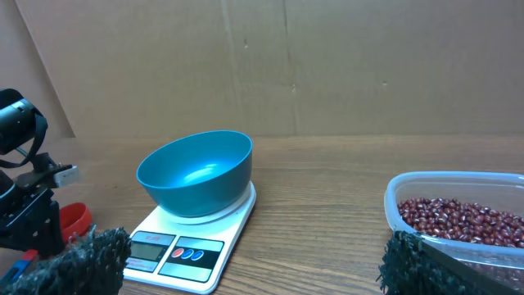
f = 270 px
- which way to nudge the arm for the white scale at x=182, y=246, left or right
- left
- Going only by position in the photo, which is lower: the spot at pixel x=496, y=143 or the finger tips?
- the finger tips
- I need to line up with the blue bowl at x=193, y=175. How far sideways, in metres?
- left: 0.116 metres
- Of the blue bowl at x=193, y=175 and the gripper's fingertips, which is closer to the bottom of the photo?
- the gripper's fingertips
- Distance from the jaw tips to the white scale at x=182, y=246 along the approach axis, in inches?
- 7.2 inches
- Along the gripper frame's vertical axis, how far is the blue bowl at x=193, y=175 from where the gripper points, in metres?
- down: 0.163 metres
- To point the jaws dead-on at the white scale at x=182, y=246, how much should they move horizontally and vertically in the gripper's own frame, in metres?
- left: 0.100 metres, then down: 0.186 metres
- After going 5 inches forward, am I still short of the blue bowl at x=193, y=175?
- yes
